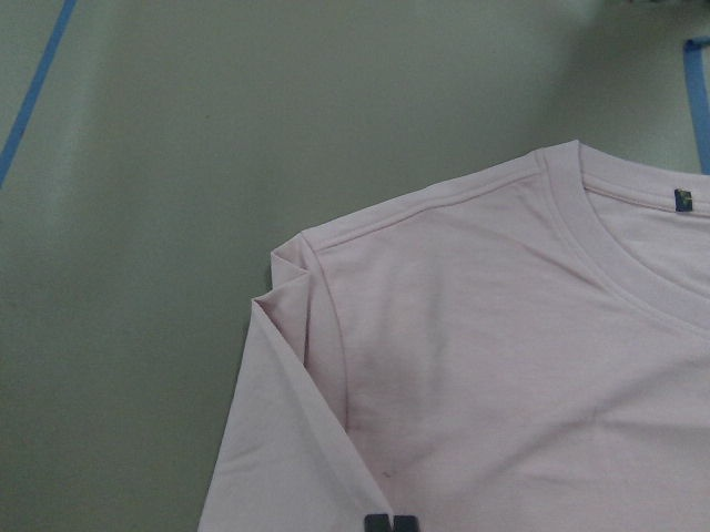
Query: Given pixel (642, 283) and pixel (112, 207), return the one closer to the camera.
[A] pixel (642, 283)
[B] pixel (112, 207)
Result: A
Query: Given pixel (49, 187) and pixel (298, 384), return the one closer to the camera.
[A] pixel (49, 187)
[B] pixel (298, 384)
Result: B
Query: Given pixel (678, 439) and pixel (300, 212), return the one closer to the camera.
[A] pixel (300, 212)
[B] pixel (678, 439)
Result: B
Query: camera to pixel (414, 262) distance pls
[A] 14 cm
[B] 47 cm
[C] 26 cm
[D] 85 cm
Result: C
